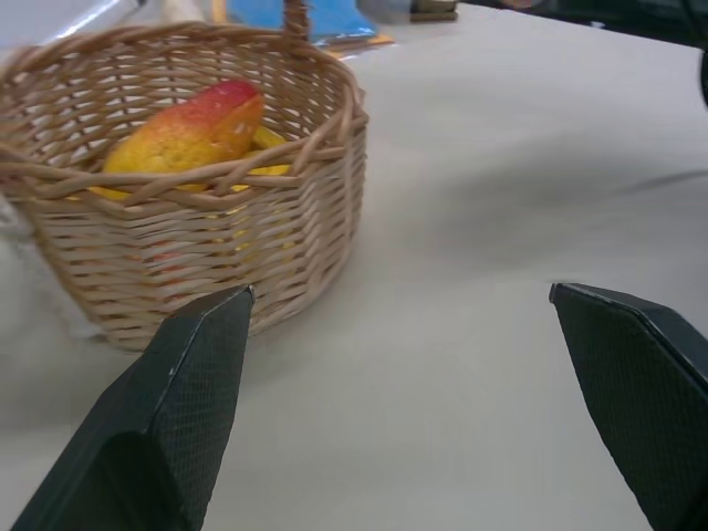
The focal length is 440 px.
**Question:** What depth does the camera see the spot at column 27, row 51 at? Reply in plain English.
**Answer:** The camera is 22.7 centimetres from the spot at column 27, row 51.

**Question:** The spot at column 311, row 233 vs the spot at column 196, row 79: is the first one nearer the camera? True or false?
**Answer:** true

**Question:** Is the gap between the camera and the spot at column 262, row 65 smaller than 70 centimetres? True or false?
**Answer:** true

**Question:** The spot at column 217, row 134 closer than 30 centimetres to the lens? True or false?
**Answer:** true

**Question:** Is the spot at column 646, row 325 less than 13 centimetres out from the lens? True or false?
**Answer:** true

